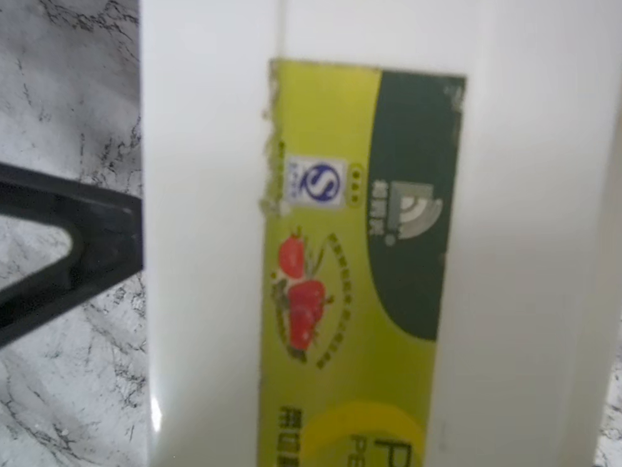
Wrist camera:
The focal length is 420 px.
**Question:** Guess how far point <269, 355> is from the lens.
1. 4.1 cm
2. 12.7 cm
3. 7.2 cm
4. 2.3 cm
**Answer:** 3. 7.2 cm

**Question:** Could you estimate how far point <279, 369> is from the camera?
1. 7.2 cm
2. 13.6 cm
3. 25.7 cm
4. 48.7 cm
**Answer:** 1. 7.2 cm

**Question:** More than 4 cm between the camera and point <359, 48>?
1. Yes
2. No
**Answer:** 1. Yes

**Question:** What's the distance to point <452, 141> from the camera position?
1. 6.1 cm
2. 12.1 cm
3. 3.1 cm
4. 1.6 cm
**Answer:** 1. 6.1 cm

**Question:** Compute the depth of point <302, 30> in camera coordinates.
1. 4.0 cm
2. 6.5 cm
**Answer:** 2. 6.5 cm

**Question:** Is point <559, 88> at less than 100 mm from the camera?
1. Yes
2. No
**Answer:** 1. Yes

